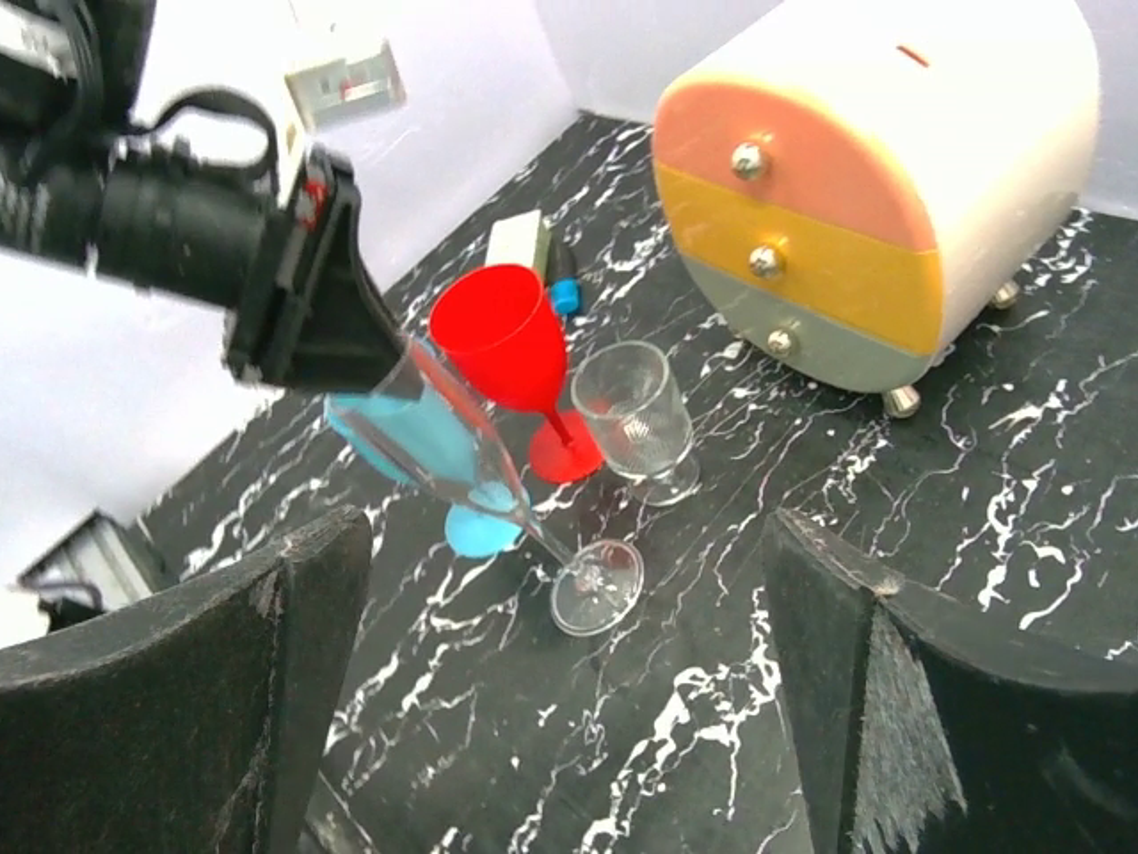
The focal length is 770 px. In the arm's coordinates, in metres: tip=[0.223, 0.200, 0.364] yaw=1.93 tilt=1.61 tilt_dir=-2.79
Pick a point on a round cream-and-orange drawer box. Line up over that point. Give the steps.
Round cream-and-orange drawer box: pixel (875, 134)
Where the gripper would land: below the picture
Error right in the picture ≈ 0.120 m
Error up in the picture ≈ 0.282 m
Picture right, in the arm's axes = (cos(yaw), sin(yaw)) = (cos(1.93), sin(1.93)) = (-0.352, 0.936)
Picture up, in the arm's axes = (-sin(yaw), cos(yaw)) = (-0.936, -0.352)
Move = error right · picture right + error up · picture up = 0.120 · (-0.352, 0.936) + 0.282 · (-0.936, -0.352) = (-0.306, 0.013) m
Goal = tip + move = (0.223, 0.200) + (-0.306, 0.013) = (-0.083, 0.213) m
Length of the move = √((-0.306)² + 0.013²) = 0.306 m
Lined up to begin with (within 0.02 m)? 0.306 ≥ 0.02, so no
